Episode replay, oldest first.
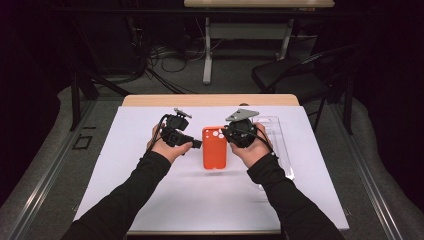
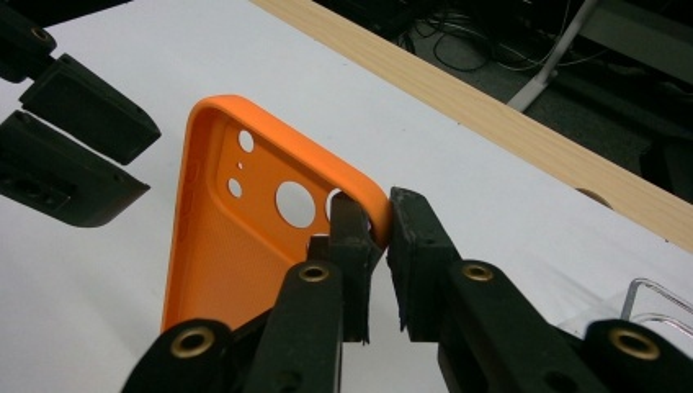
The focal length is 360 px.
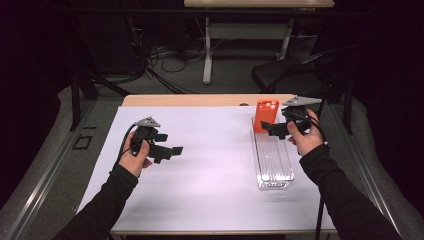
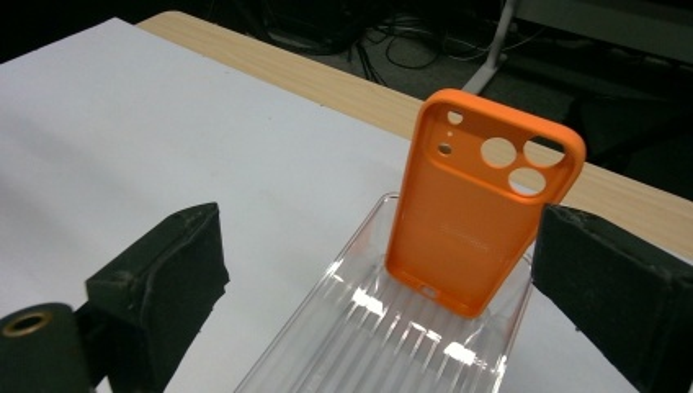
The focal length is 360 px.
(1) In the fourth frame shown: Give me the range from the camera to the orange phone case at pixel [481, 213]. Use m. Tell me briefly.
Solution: Roughly 0.195 meters.
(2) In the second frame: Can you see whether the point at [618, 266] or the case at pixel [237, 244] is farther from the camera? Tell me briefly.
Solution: The more distant is the point at [618, 266].
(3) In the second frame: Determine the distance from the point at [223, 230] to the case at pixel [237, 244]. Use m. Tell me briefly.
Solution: Roughly 0.007 meters.
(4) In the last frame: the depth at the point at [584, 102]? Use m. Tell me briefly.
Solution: It's 0.782 meters away.
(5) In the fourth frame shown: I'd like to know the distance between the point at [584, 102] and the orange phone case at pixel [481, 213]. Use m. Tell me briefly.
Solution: 0.776 meters
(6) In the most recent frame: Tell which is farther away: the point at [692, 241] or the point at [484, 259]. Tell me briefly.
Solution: The point at [692, 241], it's more distant.
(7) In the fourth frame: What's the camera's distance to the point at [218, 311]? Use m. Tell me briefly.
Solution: 0.258 meters or so.
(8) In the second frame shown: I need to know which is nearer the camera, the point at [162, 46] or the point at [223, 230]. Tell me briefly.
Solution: That's the point at [223, 230].
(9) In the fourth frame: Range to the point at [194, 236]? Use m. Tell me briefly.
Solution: It's 0.073 meters away.
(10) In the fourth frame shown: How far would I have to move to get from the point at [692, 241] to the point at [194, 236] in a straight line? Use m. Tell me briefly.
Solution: 0.422 meters or so.
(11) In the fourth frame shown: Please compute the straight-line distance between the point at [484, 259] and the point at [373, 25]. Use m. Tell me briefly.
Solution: I'd say 1.857 meters.
